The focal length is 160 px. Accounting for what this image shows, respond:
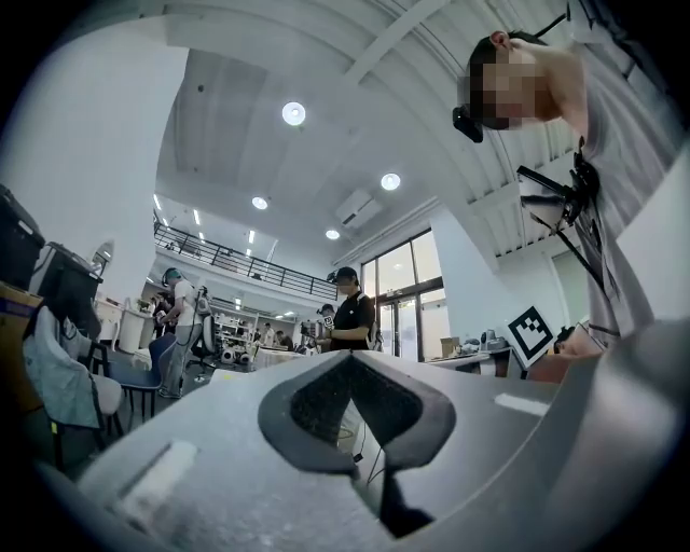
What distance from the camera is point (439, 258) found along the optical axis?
3.921 meters

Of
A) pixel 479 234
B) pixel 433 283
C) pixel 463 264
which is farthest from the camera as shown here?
pixel 433 283

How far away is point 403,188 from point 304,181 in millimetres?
3273

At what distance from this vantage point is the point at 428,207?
4.486 metres

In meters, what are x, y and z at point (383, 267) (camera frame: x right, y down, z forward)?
(1.373, -0.160, 6.065)

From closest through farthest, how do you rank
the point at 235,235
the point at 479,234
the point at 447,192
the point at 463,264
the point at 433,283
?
the point at 447,192
the point at 479,234
the point at 463,264
the point at 433,283
the point at 235,235

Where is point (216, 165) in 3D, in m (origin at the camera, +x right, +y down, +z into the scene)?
(-4.526, -3.700, 4.119)

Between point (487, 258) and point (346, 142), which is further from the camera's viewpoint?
point (346, 142)

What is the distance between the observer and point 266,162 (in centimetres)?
431.3

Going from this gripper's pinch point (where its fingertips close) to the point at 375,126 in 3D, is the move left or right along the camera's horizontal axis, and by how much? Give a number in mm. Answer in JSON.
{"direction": "right", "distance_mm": 198}

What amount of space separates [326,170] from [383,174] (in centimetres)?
176.2

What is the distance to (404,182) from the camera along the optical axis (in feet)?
15.107

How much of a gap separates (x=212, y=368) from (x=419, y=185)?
24.661ft

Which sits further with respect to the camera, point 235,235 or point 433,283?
point 235,235

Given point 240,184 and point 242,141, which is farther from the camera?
point 240,184

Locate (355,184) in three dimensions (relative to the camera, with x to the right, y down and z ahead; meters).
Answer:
(0.267, -2.830, 4.900)

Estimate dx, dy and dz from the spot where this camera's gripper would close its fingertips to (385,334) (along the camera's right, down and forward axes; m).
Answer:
(1.250, 2.002, 4.948)

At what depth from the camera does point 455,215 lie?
1623 mm

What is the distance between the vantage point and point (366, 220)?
555.7cm

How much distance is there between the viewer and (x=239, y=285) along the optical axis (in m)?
4.925

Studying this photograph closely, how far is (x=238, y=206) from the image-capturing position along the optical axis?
18.016 feet

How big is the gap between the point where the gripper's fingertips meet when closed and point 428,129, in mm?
1677

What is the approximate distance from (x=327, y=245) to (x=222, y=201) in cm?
484.0

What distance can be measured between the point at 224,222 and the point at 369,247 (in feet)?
20.029

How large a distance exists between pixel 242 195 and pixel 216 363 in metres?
5.773

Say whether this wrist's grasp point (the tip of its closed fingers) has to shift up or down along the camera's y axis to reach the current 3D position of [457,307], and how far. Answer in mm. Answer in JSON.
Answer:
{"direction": "down", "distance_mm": 744}

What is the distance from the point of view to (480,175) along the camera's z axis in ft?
4.311
